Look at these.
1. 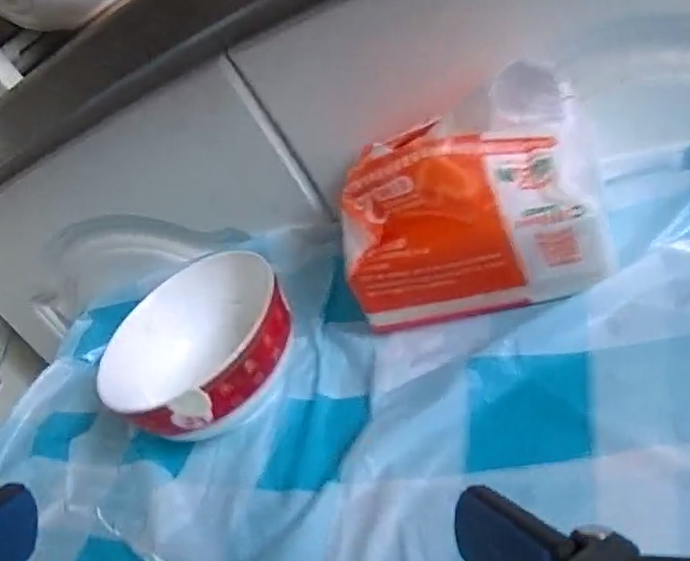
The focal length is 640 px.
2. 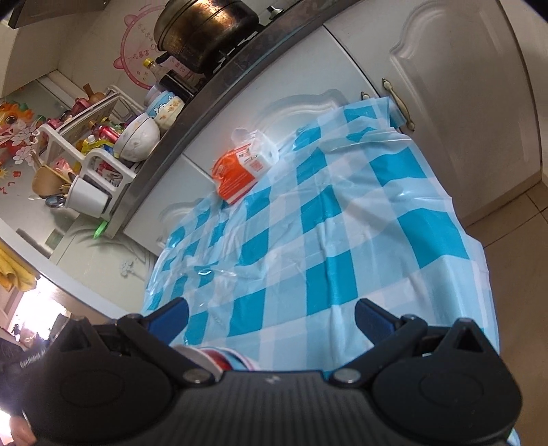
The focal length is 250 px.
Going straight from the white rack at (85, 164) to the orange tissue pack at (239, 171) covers 17 in.
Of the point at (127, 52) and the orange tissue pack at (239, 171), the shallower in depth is the orange tissue pack at (239, 171).
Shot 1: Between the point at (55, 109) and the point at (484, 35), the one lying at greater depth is the point at (55, 109).
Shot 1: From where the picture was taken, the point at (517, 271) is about 10 in away.
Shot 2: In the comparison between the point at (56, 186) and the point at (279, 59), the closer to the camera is the point at (279, 59).
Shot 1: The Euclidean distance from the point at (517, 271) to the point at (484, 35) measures 4 in.
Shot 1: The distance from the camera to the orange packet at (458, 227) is 10 in.
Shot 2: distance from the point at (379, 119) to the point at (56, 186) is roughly 29 in
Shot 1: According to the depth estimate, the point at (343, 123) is 13 in from the camera.
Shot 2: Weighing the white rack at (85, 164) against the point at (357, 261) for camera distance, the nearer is the point at (357, 261).
